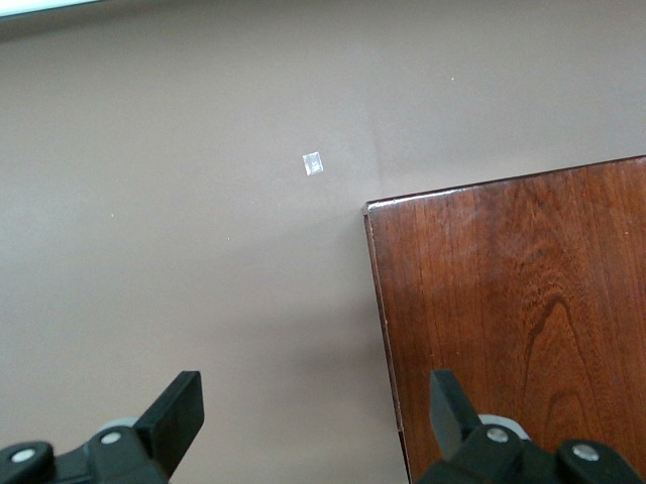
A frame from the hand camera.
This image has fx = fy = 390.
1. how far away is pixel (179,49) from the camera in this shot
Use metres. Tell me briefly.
I'd say 0.56 metres.
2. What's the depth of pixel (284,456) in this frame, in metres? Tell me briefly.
It's roughly 0.59 metres from the lens.
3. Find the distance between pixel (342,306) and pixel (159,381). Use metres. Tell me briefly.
My estimate is 0.31 metres.
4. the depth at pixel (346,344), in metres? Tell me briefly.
0.58 metres, roughly.
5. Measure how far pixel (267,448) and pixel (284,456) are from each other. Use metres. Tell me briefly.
It comes to 0.03 metres.
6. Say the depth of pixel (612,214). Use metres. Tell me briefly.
Roughly 0.35 metres.
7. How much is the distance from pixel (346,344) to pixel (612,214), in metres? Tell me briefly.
Approximately 0.37 metres.
